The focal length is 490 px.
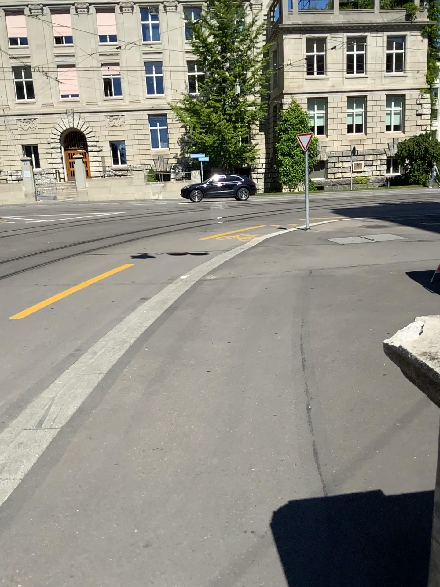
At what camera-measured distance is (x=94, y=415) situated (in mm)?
3078

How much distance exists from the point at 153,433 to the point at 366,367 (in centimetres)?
161

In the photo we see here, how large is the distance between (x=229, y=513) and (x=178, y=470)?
42cm

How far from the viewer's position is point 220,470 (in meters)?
2.37

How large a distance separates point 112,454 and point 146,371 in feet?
3.67

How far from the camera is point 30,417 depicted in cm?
308

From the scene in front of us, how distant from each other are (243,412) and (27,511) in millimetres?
1272

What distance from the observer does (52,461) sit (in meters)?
2.60

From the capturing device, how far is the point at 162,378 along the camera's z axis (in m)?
3.54

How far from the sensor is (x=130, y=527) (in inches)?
79.4

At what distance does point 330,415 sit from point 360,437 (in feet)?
0.94

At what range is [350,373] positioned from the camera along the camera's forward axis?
339cm

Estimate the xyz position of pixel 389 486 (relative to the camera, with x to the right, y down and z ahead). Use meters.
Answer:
(0.75, 0.87, 2.18)

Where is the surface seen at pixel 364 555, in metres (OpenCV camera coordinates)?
(0.53, 0.98, 1.81)

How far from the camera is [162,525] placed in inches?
79.4

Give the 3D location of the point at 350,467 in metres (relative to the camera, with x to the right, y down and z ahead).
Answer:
(0.62, 0.84, 2.33)

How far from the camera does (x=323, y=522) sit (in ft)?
6.49
